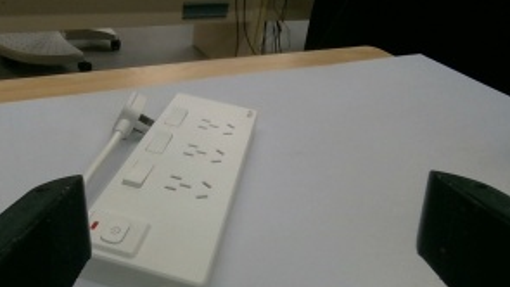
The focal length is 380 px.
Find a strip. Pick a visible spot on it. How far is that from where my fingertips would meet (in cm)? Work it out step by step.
Where the fingertips would meet: at (246, 192), depth ≈ 11.4 cm
Strip: at (185, 175), depth ≈ 28.1 cm
Forward = object depth - fingertip depth = 28.1 - 11.4 = 16.7 cm
Right of the fingertips ≈ -3.1 cm
Down from the fingertips ≈ -0.2 cm
Straight-line distance = √(forward² + right² + down²) = √(16.7² + (-3.1)² + (-0.2)²) = 17.0 cm
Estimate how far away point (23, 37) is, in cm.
175.2
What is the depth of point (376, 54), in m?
0.69
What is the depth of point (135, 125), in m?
0.35
